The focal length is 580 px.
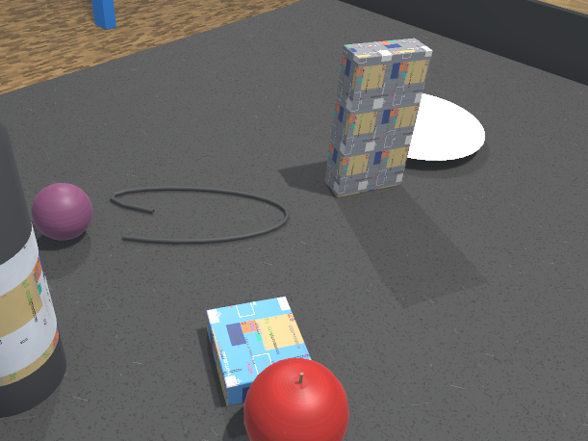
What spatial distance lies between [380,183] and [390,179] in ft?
0.048

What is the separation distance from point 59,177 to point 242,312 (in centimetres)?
34.0

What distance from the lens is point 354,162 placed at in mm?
718

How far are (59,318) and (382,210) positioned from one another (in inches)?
15.53

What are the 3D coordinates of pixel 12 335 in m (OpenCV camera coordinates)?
(-0.206, 0.084, 0.425)

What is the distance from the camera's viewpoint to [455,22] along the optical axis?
3.957 ft

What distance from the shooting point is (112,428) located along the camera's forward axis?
471 millimetres

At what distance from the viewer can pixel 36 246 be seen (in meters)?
0.428

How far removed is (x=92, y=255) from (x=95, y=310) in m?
0.081

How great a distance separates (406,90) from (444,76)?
17.01 inches

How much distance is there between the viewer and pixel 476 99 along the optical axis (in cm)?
100.6

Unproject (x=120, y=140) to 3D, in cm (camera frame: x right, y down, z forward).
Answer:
(-24.2, -11.2, 81.0)

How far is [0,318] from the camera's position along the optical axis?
1.345 ft

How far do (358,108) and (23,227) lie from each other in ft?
1.304

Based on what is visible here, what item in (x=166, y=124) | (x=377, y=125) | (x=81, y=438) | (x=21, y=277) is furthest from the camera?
(x=166, y=124)

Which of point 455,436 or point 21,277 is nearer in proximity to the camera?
point 21,277

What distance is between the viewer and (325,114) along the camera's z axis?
0.919 metres

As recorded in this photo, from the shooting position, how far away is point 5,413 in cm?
46.8

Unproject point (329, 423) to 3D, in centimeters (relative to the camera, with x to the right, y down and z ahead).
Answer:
(2.6, 14.7, 42.0)

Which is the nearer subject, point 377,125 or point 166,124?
point 377,125

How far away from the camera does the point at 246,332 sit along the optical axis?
1.719 ft

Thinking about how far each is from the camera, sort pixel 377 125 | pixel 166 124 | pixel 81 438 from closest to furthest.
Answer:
pixel 81 438, pixel 377 125, pixel 166 124
